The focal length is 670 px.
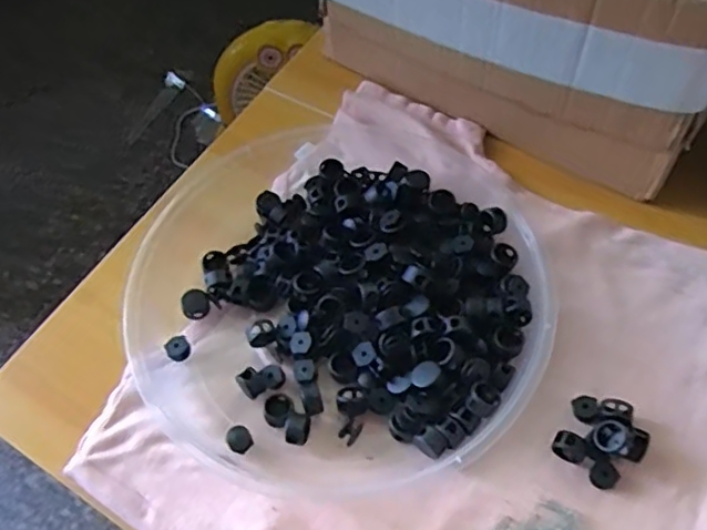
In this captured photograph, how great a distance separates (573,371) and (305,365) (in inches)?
5.99

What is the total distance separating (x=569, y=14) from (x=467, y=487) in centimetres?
25.6

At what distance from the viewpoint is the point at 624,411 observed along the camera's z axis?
355 millimetres

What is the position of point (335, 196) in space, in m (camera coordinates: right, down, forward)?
(-0.012, -0.043, 0.420)

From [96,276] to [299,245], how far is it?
13.8 cm

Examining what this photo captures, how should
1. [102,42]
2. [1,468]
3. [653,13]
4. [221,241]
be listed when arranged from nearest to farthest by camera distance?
1. [653,13]
2. [221,241]
3. [1,468]
4. [102,42]

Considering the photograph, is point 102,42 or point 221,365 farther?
point 102,42

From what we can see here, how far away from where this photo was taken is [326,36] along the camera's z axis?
19.84 inches

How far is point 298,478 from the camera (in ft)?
1.157

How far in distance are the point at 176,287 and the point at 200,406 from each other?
2.88 inches

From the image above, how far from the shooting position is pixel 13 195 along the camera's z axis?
1087 mm

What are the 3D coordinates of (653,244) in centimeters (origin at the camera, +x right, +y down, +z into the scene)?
(18.8, -1.3, 41.8)

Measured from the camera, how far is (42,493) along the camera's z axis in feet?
2.842

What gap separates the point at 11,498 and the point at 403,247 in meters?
0.737

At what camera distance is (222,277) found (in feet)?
1.328

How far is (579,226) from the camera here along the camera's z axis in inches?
16.68

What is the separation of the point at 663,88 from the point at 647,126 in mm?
30

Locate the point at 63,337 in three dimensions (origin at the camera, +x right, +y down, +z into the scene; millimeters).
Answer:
(-183, 46, 420)

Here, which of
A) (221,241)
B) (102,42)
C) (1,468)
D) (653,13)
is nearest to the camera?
(653,13)

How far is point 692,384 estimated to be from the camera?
373 mm

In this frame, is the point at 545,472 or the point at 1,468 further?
the point at 1,468

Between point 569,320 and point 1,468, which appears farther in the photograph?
point 1,468

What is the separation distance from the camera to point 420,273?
0.373 meters
